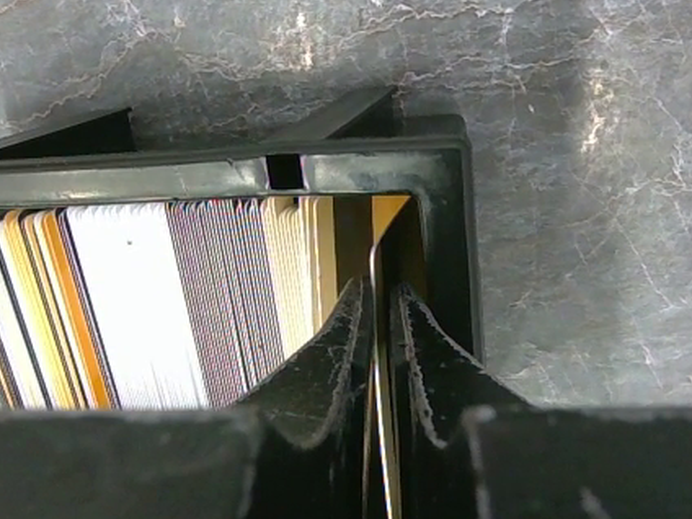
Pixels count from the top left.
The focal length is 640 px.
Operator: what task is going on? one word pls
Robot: Grasping
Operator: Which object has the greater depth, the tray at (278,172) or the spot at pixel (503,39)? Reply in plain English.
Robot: That's the spot at pixel (503,39).
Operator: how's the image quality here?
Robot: Usable but soft, gripper blurry up close
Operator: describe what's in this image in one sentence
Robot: A dark two-fingered gripper reaches into a black box of tightly packed, card-like items and holds a thin one at the right end, with a grey marbled surface around the box.
